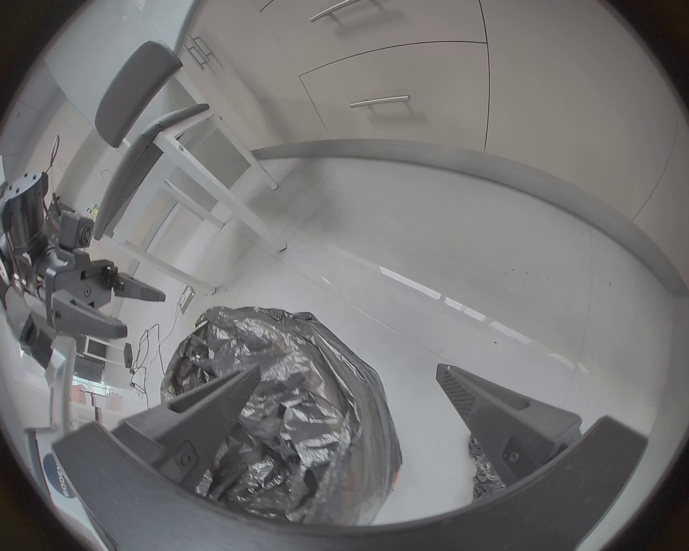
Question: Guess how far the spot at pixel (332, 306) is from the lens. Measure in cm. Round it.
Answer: Around 40 centimetres.

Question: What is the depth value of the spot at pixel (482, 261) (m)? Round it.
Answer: About 0.32 metres from the camera.

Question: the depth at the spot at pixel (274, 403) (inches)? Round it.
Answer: The camera is 4 inches from the spot at pixel (274, 403).

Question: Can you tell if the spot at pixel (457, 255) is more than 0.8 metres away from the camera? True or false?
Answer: False.

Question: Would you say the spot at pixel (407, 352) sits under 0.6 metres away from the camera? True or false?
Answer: True.

